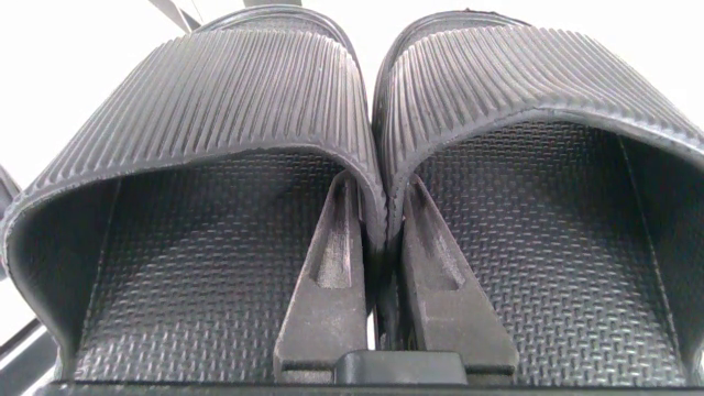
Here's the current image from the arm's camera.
camera range to pixel x=664, y=24: 461 mm
pixel x=201, y=246 camera distance: 111 mm
pixel x=629, y=20 z-depth: 475 mm
pixel x=188, y=195 depth from viewpoint: 117 mm
depth at pixel x=674, y=19: 454 mm
camera range to pixel x=216, y=211: 118 mm
